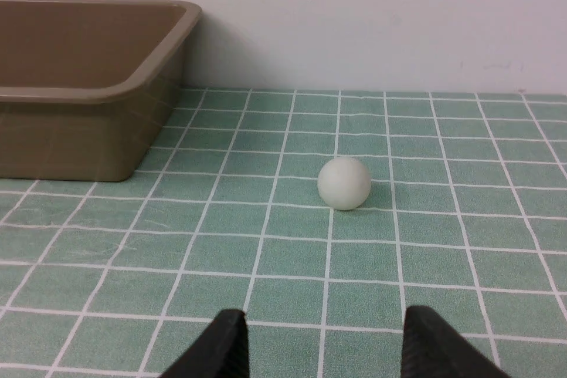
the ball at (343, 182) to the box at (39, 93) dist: 21.9 centimetres
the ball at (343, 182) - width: 4.0 centimetres
